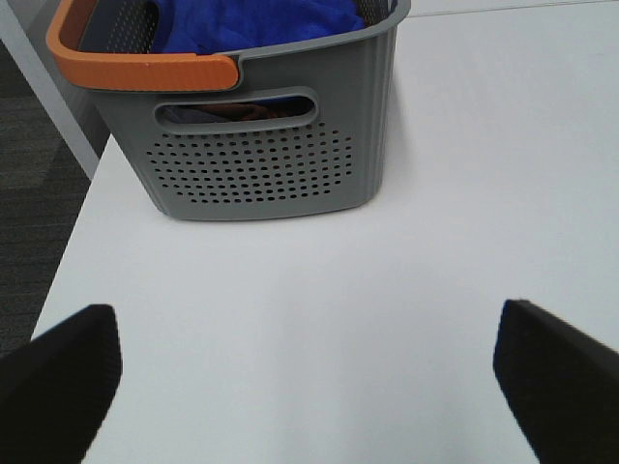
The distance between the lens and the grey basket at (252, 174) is 410 mm.
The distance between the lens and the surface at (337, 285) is 414 mm.
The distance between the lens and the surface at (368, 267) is 423 mm.
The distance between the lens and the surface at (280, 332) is 391 mm.
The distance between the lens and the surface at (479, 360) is 362 mm.
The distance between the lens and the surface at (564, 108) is 534 mm.
